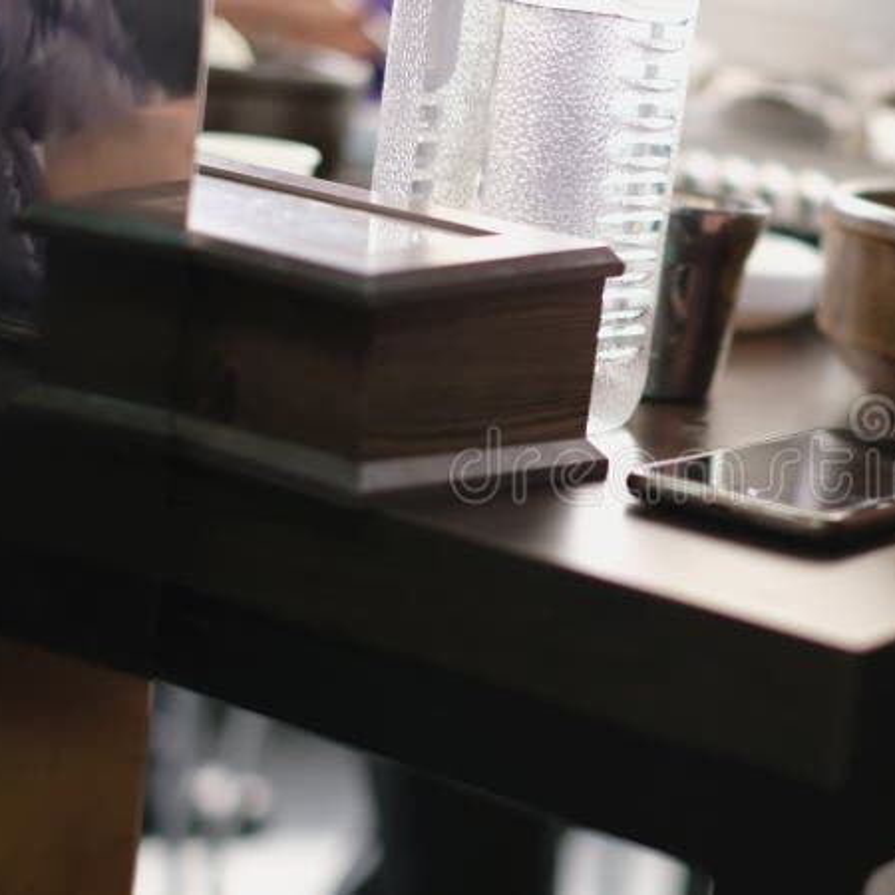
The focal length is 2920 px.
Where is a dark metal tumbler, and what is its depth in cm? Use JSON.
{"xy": [699, 293], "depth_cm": 120.8}
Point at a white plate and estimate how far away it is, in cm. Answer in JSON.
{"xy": [778, 285], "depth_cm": 140.1}
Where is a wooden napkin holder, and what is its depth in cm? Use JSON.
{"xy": [323, 331], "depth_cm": 96.8}
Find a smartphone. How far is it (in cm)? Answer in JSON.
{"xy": [824, 482], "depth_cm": 104.0}
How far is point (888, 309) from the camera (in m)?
1.170
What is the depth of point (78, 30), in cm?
104.4
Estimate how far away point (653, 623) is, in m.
0.929
